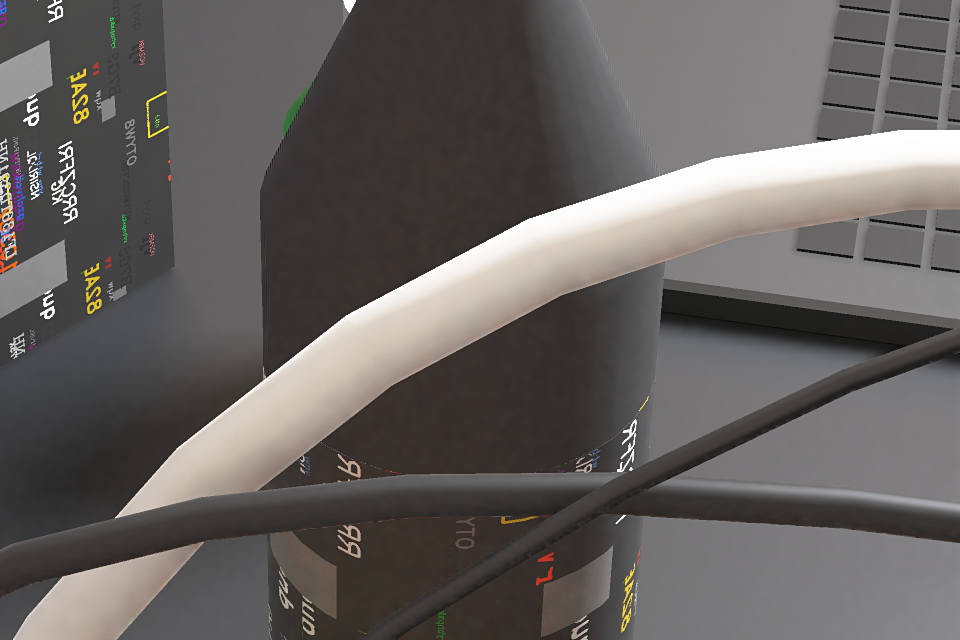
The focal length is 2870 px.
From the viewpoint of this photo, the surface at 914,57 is 893 mm away.
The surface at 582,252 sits 375 mm from the camera.
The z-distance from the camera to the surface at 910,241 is 817 mm.
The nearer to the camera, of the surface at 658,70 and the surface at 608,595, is the surface at 608,595.
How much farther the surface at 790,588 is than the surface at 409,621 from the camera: 361 mm.
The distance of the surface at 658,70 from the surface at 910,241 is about 110 mm.
